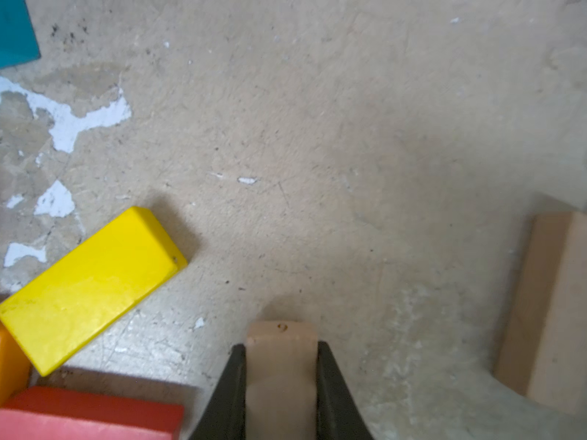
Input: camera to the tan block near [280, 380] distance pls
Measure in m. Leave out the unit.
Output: 0.082
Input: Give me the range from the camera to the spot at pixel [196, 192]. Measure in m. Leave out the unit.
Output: 0.103
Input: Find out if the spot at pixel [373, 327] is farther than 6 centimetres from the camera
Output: Yes.
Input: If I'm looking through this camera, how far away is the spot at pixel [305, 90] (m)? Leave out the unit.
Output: 0.112
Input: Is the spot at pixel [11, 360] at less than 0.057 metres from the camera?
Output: No.
